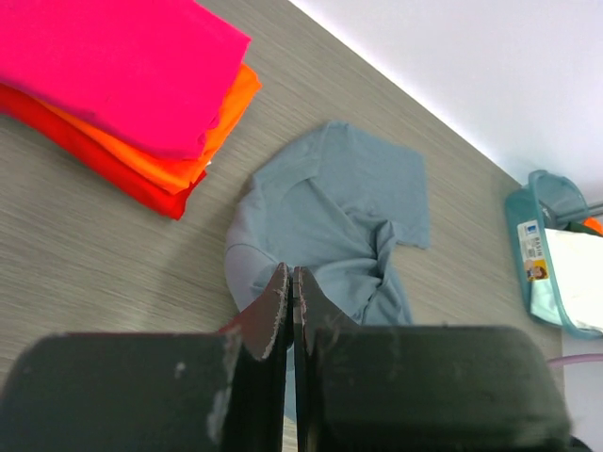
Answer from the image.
1. What distance separates pixel [521, 193] from the camera?
A) 819 mm
B) 272 mm
C) 472 mm
D) 157 mm
A)
2. What distance separates pixel [495, 125] from the camera?
A) 235 mm
B) 437 mm
C) 811 mm
C)
3. What distance separates pixel [471, 186] from the camera?
A) 1477 mm
B) 803 mm
B)
4. What distance separates pixel [110, 157] from the camera?
A) 608 mm
B) 350 mm
B)
5. What distance separates pixel [460, 271] from the camera?
A) 2683 mm
B) 706 mm
C) 1376 mm
B)
6. What distance separates pixel [269, 39] from the camera?
A) 998 mm
B) 613 mm
B)
